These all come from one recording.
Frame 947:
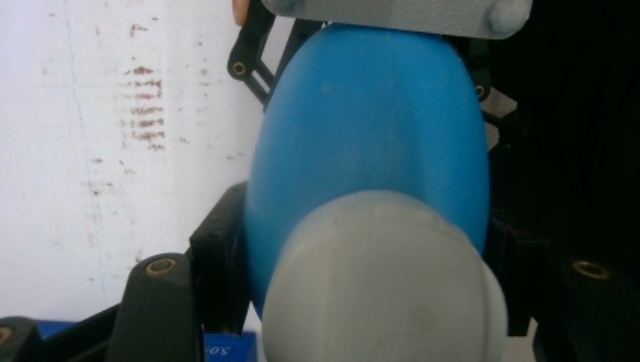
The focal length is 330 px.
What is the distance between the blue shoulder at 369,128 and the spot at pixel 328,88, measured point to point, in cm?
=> Straight-line distance, the blue shoulder at 369,128 to the spot at pixel 328,88: 1.2 cm.
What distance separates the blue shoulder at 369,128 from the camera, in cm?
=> The distance from the camera to the blue shoulder at 369,128 is 6.9 cm.
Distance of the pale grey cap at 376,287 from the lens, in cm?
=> Along the camera's viewing axis, the pale grey cap at 376,287 is 5.3 cm out.
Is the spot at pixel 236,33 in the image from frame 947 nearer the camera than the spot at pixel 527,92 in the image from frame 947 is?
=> yes
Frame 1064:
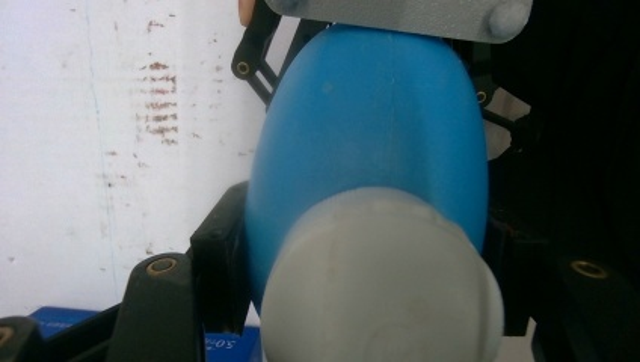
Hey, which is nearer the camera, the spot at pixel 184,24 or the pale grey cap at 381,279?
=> For the spot at pixel 184,24 versus the pale grey cap at 381,279, closer to the camera is the pale grey cap at 381,279.
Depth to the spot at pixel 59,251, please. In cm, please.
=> The depth of the spot at pixel 59,251 is 33.8 cm.
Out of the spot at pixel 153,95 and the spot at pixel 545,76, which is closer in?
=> Out of the spot at pixel 153,95 and the spot at pixel 545,76, closest to the camera is the spot at pixel 153,95.
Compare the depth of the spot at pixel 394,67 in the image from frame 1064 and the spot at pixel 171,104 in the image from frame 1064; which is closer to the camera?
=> When the spot at pixel 394,67 in the image from frame 1064 and the spot at pixel 171,104 in the image from frame 1064 are compared by distance to the camera, the closer is the spot at pixel 394,67 in the image from frame 1064.
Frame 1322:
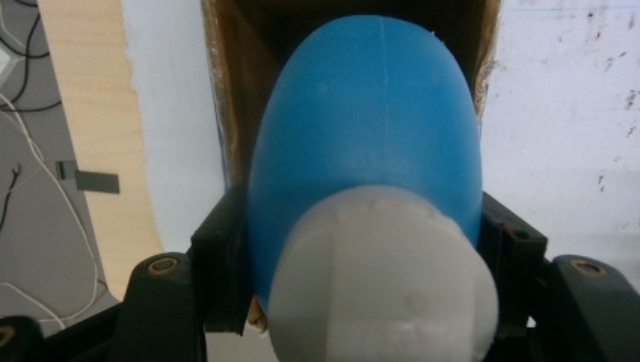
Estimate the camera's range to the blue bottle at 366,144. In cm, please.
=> The distance from the camera to the blue bottle at 366,144 is 6.7 cm.
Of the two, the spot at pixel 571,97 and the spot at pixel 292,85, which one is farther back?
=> Of the spot at pixel 571,97 and the spot at pixel 292,85, the camera is farther from the spot at pixel 571,97.
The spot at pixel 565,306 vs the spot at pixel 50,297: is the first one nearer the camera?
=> yes
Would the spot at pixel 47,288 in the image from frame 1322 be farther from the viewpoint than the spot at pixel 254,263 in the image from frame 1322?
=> yes
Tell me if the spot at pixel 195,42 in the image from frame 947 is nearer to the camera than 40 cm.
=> yes
